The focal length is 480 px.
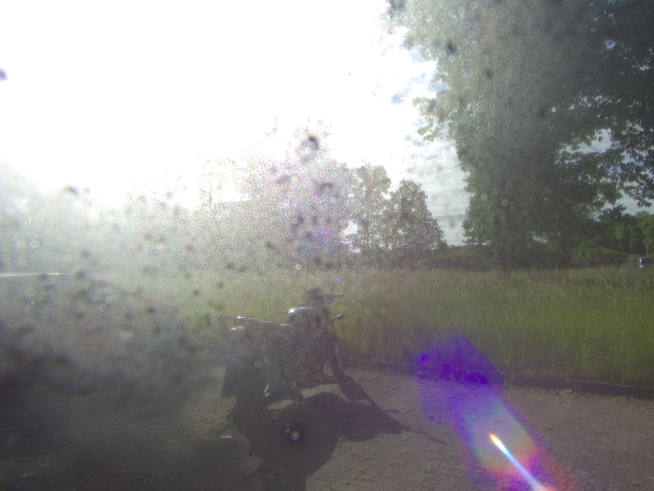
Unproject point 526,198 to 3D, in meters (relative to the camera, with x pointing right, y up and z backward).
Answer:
(8.54, 1.94, -19.96)

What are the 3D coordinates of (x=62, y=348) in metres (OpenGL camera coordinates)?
(-3.76, -1.42, -7.17)

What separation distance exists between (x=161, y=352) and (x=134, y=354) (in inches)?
27.4

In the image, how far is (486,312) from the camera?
271 inches

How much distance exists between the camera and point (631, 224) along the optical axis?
25.5 meters

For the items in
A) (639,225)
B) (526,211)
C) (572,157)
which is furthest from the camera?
(572,157)

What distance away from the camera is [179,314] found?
8.90 meters

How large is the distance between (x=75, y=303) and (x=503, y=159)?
16.6 m

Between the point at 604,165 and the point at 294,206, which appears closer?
the point at 604,165

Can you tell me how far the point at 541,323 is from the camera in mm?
6366

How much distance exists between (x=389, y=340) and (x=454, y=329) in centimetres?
104

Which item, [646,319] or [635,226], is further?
[635,226]

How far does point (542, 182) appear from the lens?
19.5 meters

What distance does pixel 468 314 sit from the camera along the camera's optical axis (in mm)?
7266

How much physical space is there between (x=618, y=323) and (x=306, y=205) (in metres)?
57.6

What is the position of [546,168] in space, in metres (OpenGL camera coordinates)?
(9.27, 3.15, -19.72)

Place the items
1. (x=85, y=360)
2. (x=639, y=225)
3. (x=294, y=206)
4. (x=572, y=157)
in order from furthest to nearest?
(x=294, y=206)
(x=572, y=157)
(x=639, y=225)
(x=85, y=360)

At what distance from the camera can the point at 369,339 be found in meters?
7.51

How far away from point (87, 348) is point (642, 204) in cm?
2743

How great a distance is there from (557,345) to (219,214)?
179 feet

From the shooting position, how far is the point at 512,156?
18807mm

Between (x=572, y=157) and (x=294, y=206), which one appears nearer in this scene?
(x=572, y=157)

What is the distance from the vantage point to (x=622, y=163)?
79.4 ft
